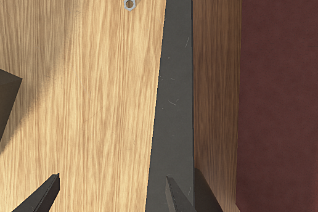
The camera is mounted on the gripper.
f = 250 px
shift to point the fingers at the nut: right 0.009 meters, up 0.120 meters
